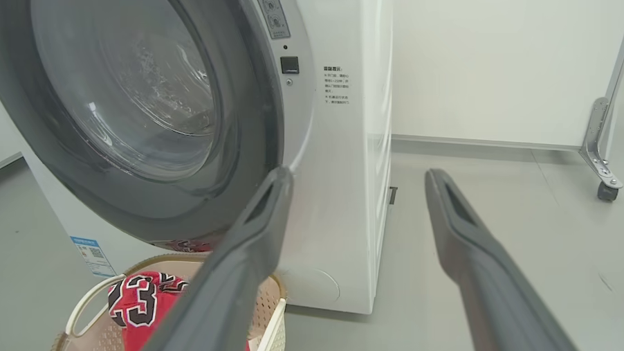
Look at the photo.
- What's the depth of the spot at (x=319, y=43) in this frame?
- 34.2cm
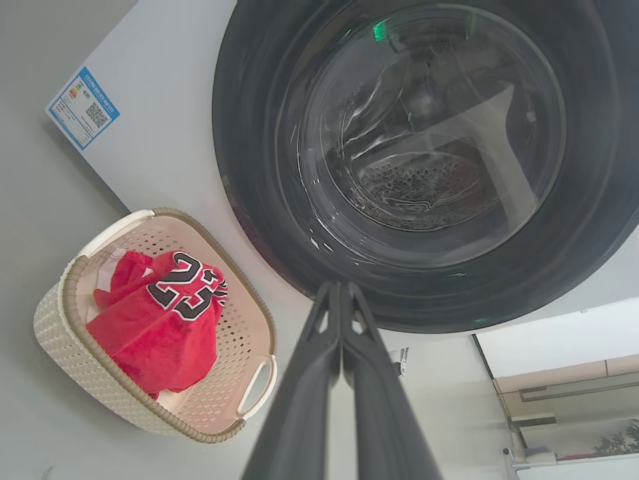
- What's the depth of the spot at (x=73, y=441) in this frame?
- 37.9cm
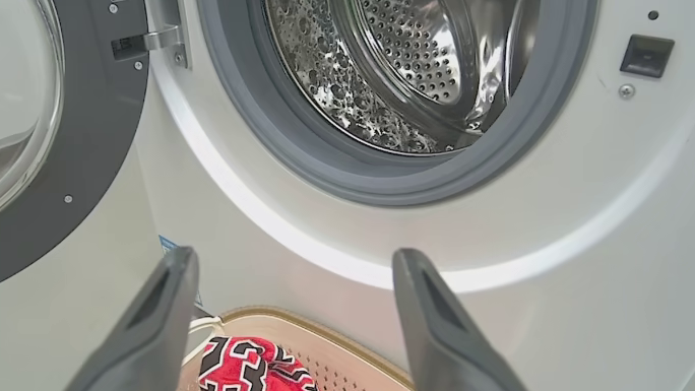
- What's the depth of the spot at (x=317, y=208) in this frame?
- 47.1cm
